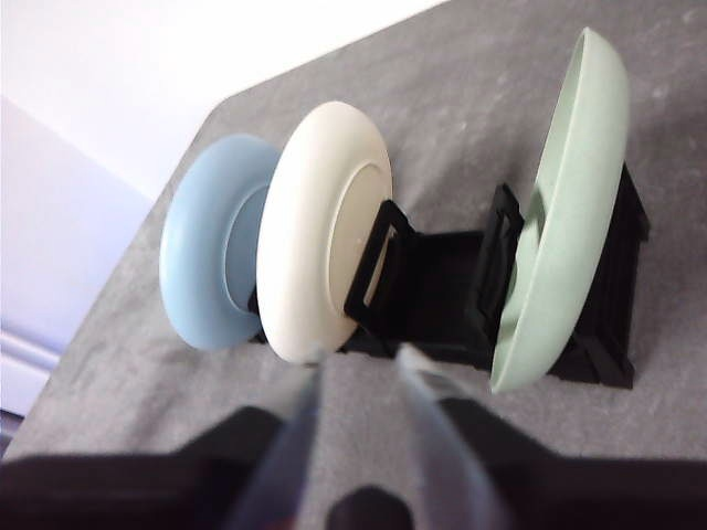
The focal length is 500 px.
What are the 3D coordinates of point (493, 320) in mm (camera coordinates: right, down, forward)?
(89, 39, 340)

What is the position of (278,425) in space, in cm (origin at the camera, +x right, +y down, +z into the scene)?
(-1.5, 2.9, 8.8)

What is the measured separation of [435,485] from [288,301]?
0.705ft

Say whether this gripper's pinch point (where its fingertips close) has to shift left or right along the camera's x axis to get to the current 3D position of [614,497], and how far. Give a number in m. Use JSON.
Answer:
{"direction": "right", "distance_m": 0.027}

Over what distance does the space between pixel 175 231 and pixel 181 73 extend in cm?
72.7

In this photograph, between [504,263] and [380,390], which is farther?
[380,390]

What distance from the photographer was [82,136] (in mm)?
1179

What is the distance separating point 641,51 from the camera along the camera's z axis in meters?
0.431

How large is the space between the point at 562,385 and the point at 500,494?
28.3cm

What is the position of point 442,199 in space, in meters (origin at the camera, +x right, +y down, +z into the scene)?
(0.078, -0.062, 0.483)

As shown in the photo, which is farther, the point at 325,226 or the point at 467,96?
the point at 467,96

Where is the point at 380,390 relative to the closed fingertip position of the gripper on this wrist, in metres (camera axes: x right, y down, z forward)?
(0.015, 0.078, 0.272)

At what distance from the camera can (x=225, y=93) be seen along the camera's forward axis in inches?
39.22

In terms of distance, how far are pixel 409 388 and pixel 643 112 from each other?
383 millimetres

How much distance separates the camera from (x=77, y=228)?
1.178 metres

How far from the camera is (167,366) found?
61.8cm

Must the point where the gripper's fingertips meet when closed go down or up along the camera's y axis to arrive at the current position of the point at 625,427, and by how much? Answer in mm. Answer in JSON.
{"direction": "down", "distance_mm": 69}

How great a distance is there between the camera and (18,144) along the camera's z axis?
1070 millimetres

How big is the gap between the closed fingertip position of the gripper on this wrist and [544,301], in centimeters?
9.8

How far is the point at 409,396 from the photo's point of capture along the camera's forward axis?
114 mm

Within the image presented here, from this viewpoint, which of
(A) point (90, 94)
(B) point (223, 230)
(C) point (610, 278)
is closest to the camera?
(C) point (610, 278)

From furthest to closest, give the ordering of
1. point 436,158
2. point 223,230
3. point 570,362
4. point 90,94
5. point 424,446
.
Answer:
point 90,94 → point 436,158 → point 223,230 → point 570,362 → point 424,446

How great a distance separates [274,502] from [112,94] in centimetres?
116.4

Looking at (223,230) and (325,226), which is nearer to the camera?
(325,226)

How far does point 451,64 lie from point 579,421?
17.60 inches

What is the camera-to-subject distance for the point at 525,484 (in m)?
0.060

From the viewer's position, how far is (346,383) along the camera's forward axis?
432mm
